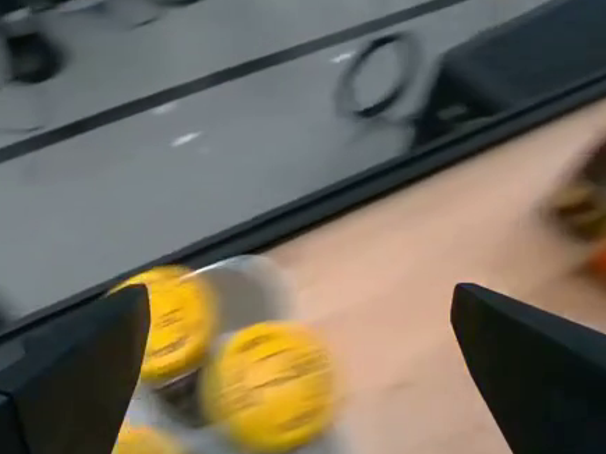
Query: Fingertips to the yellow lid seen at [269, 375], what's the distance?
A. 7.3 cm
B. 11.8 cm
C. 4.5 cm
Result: A.
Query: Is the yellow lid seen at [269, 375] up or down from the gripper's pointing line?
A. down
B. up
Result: A.
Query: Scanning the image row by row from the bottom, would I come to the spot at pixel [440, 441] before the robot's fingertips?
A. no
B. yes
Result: B.
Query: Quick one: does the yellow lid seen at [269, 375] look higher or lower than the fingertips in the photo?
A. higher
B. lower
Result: B.
